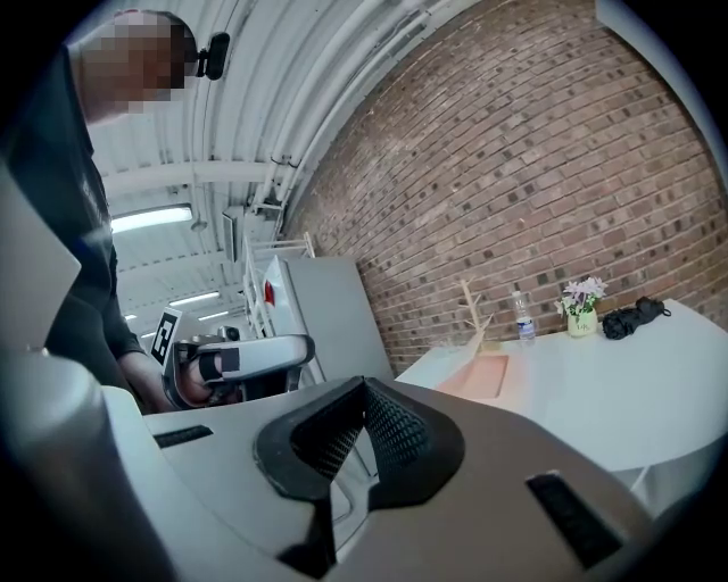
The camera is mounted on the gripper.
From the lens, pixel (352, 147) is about 110.2 cm away.
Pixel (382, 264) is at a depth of 113.5 cm.
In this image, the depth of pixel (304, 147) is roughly 116.4 cm.
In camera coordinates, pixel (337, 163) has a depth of 126.1 cm.
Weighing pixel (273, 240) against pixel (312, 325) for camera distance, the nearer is pixel (312, 325).
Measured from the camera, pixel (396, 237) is 101.0 cm away.
